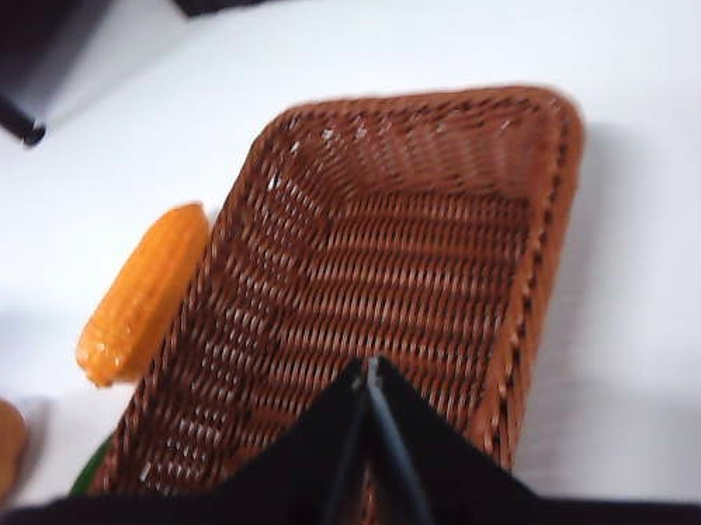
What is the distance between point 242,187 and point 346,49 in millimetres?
194

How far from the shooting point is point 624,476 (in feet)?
0.870

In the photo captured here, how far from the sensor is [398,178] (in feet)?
1.215

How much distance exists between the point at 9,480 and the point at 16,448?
0.019 meters

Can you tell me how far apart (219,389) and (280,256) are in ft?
0.277

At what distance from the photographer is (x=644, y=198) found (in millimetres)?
322

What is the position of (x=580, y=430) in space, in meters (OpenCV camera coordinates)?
(0.103, 0.075, 0.281)

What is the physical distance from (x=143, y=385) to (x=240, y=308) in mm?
64

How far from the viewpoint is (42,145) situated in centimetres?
62.1

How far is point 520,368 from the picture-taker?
239 mm

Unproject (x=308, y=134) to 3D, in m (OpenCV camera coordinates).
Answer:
(-0.025, -0.076, 0.373)

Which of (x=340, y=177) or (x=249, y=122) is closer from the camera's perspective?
(x=340, y=177)

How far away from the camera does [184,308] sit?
1.063 feet

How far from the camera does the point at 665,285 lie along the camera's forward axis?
0.970 ft

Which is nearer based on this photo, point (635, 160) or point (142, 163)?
point (635, 160)

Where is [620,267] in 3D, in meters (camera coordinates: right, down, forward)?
(0.133, 0.002, 0.309)

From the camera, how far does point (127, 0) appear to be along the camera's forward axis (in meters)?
0.700

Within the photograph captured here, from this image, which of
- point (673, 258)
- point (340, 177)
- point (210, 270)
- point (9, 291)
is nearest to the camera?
point (673, 258)

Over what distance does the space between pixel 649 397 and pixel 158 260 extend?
0.912ft

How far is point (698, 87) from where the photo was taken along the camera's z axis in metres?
0.339

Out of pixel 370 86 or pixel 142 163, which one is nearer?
pixel 370 86

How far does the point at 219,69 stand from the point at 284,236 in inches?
9.82

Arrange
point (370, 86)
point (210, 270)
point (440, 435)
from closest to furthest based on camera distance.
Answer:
point (440, 435), point (210, 270), point (370, 86)
